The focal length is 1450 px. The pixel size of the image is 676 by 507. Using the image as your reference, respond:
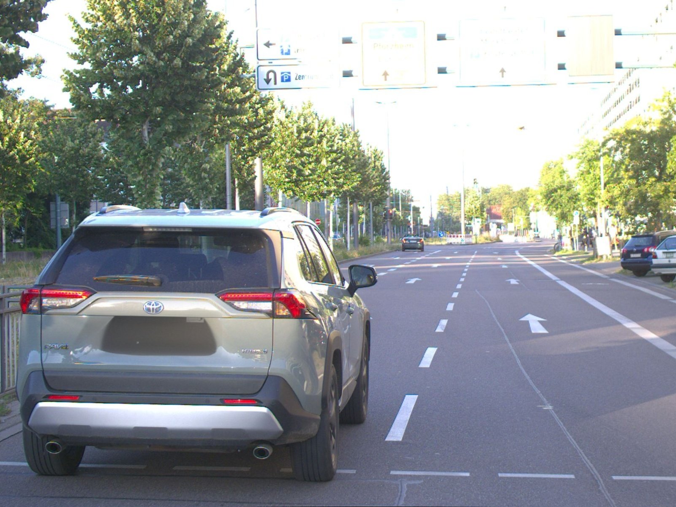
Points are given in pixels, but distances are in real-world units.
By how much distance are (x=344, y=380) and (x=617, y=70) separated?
32.3m

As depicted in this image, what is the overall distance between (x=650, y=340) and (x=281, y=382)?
15.1m

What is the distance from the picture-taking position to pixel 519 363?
59.1ft

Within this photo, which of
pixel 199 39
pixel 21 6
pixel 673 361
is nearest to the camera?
pixel 21 6

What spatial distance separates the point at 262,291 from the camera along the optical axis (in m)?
7.67

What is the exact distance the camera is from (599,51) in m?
39.5

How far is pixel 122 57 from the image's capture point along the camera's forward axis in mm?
27318

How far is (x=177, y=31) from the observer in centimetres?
2717

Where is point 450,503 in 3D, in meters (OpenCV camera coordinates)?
(0.67, 1.49, 8.66)

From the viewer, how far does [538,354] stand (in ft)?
63.6

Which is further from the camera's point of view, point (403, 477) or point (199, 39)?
point (199, 39)

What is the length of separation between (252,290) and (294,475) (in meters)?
1.14

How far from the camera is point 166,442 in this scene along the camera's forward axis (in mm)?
7450

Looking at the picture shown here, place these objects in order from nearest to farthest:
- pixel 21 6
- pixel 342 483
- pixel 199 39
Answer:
1. pixel 342 483
2. pixel 21 6
3. pixel 199 39

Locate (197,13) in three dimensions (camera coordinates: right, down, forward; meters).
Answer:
(-2.68, -4.53, 27.54)

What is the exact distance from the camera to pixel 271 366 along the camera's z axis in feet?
24.6

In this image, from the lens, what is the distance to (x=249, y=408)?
746 centimetres

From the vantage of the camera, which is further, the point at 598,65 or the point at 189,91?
the point at 598,65

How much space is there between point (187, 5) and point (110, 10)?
1.44m

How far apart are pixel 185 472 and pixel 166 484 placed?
30cm

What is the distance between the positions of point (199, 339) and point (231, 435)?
52cm

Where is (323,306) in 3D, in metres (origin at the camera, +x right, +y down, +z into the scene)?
(-0.09, 0.31, 8.57)

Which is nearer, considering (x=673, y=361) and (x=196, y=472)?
(x=196, y=472)
